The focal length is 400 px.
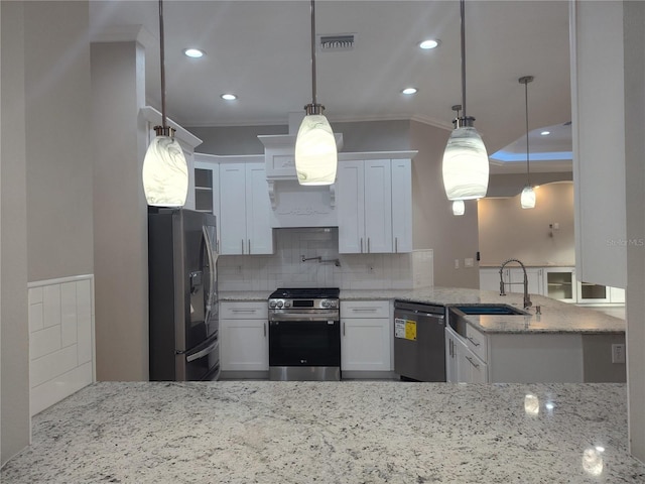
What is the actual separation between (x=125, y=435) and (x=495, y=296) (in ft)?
11.0

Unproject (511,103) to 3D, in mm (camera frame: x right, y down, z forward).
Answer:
(1927, -1413, 4070)

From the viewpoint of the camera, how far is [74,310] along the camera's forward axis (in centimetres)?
142

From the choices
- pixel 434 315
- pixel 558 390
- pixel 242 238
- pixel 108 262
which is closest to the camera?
pixel 558 390

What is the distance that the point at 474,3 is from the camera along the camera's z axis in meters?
2.40

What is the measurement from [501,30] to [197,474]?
10.00 feet

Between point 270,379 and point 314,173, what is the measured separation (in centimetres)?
330

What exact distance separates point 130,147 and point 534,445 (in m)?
2.75

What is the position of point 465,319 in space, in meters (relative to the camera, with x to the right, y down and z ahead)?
(1.04, 0.56, 2.90)

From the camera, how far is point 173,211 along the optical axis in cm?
279

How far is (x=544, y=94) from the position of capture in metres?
3.82

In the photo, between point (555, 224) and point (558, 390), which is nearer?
point (558, 390)

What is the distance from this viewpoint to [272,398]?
135 centimetres

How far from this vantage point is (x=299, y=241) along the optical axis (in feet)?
15.1

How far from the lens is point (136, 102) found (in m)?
2.70

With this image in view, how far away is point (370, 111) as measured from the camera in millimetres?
4289

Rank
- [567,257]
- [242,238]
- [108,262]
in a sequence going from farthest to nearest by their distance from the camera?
[567,257]
[242,238]
[108,262]

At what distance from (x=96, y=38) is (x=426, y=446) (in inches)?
121

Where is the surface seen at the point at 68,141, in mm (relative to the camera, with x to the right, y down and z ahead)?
(-903, -356, 1416)

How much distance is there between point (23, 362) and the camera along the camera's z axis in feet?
3.58

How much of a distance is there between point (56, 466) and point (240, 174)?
11.9ft

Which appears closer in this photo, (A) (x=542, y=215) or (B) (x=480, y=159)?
(B) (x=480, y=159)
